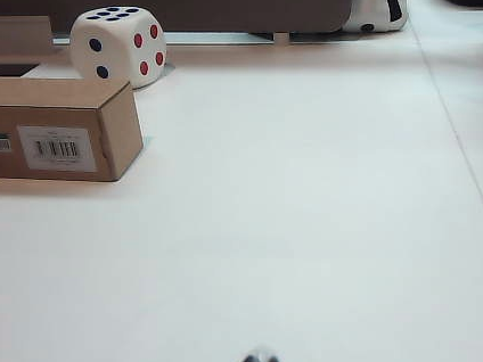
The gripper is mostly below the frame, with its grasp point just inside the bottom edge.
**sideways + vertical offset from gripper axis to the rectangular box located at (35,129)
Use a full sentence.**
Aligning the claw with the rectangular box located at (35,129) in gripper coordinates takes 8.6 in to the left and 4.7 in down.

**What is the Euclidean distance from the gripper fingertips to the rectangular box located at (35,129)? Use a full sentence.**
The rectangular box located at (35,129) is located 15.5 in from the end effector's fingertips.

